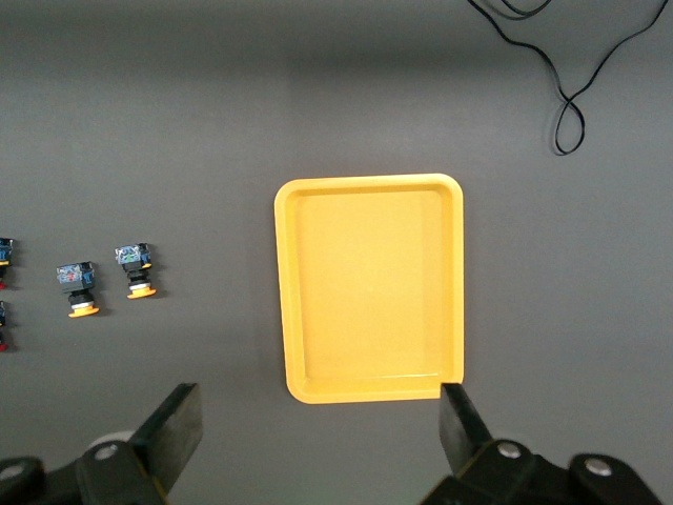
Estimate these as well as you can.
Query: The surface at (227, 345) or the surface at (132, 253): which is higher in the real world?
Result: The surface at (132, 253).
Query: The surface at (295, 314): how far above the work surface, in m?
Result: Roughly 0.021 m.
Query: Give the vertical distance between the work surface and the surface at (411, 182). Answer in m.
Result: Roughly 0.028 m.
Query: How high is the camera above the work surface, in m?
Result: Roughly 0.605 m.
